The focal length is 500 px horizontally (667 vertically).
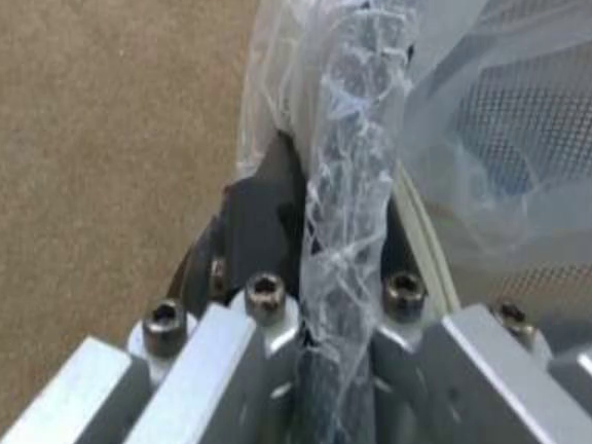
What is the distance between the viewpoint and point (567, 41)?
0.197 m

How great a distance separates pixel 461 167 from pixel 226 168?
28.2 cm

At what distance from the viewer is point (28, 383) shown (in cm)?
37.5

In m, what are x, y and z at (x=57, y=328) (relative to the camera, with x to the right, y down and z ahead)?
(-0.191, 0.064, 0.394)

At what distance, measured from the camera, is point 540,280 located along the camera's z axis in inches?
9.73

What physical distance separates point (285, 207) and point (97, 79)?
16.31 inches

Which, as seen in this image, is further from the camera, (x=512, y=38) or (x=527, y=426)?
(x=512, y=38)

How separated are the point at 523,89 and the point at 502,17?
0.100ft

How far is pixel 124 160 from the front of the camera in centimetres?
45.5

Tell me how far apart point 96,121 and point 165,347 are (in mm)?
409

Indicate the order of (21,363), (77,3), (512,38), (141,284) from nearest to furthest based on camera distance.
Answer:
(512,38), (21,363), (141,284), (77,3)

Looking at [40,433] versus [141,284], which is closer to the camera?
[40,433]

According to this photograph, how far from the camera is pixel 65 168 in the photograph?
1.429 ft

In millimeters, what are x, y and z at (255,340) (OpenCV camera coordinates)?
(-7, 16, 89)

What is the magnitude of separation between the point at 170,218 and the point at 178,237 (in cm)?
1.6

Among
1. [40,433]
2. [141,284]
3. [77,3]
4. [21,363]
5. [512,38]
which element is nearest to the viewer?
[40,433]

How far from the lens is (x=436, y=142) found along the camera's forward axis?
0.236m

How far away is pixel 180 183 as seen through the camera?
18.29 inches

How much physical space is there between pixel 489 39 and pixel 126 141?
1.150 feet

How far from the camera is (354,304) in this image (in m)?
0.101

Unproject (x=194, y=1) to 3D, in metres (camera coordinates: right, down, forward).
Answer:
(-0.111, -0.183, 0.537)

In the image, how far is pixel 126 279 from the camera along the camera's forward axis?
1.388 ft

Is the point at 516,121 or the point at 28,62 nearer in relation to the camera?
the point at 516,121
